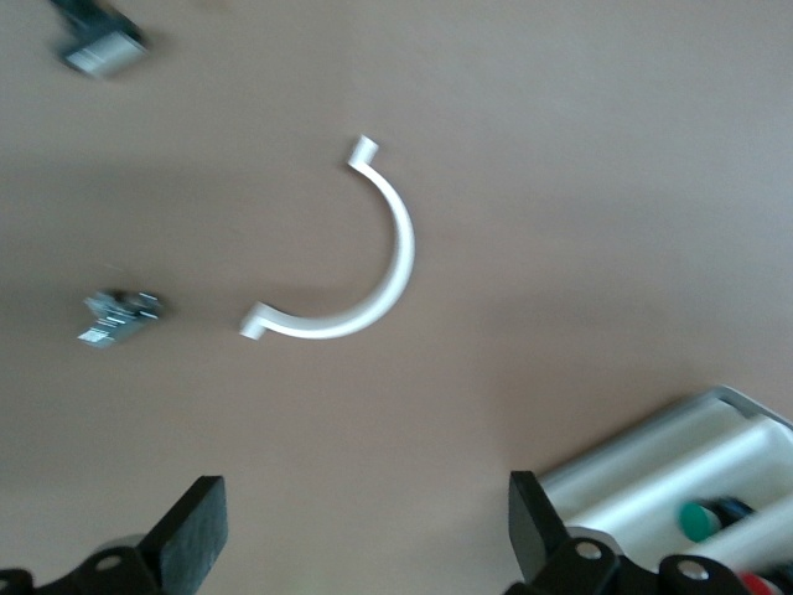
* **the white curved strip forward distance from tips along the approach axis:** 0.266 metres
* **the small button forward distance from tips along the approach axis:** 0.226 metres
* **TCP correction for the white curved strip:** 0.010 metres to the right, 0.071 metres up
* **L/R offset from the gripper to the small button:** 0.219 metres to the left
* **Aim at the small button image vertical direction:** up
